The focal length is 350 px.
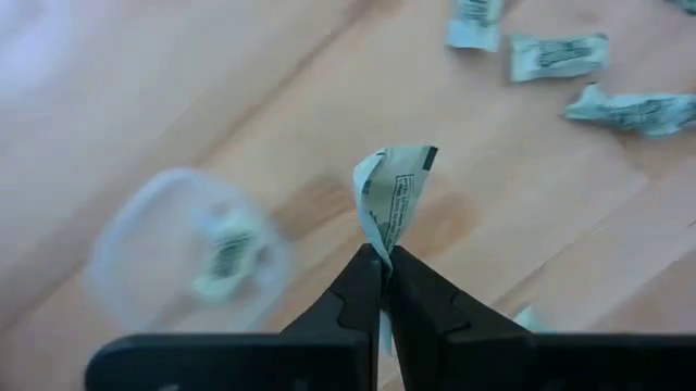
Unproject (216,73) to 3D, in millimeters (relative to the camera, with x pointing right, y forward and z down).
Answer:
(-84, 220, -79)

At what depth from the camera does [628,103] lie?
0.19 metres

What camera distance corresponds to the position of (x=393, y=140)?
214 millimetres

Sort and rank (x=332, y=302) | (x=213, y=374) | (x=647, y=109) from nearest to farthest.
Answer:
(x=213, y=374), (x=332, y=302), (x=647, y=109)

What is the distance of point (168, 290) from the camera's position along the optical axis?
0.752 ft

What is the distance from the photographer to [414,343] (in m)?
0.07

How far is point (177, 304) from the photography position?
0.752 ft

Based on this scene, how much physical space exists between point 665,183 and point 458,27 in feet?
0.50

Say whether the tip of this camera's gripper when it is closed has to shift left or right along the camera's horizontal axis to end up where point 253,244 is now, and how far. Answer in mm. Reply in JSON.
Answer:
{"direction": "left", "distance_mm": 70}

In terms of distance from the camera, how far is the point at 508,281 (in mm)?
214

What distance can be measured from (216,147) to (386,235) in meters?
0.16

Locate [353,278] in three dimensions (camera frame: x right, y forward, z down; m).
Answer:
(0.001, 0.080, 0.018)

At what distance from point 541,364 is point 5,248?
1.059 feet

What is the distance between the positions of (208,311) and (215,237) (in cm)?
4.9

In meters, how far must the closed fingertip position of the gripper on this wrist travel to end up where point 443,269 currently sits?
0.12

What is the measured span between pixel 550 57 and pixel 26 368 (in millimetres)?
390

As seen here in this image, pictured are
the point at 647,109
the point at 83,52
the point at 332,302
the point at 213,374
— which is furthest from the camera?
the point at 83,52

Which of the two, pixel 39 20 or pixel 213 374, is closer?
pixel 213 374

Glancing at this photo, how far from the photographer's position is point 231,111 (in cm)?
22.0

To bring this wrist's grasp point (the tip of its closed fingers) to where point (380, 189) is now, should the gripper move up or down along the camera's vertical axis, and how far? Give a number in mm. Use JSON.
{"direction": "up", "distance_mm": 22}

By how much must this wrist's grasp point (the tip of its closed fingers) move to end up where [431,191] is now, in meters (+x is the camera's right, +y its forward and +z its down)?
(0.039, 0.105, -0.023)

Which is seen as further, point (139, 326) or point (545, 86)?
point (139, 326)

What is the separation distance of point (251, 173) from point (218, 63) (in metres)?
0.07

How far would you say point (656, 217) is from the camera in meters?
0.21

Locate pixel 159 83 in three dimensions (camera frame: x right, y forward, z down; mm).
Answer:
(-122, 223, -74)

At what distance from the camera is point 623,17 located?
20.1cm

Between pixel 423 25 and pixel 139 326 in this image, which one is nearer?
pixel 423 25
